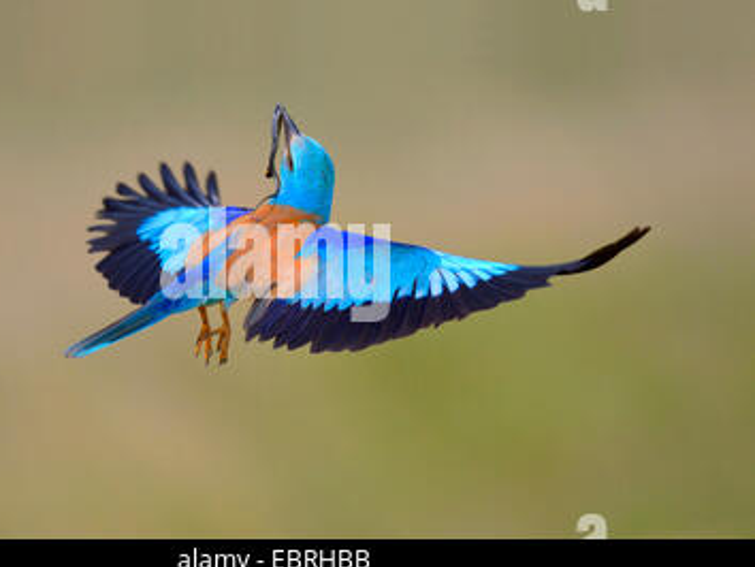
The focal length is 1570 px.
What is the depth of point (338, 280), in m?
1.26
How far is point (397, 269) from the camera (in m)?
1.29
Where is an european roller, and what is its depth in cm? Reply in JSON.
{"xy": [288, 263], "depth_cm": 126.1}
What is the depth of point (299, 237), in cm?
126.9
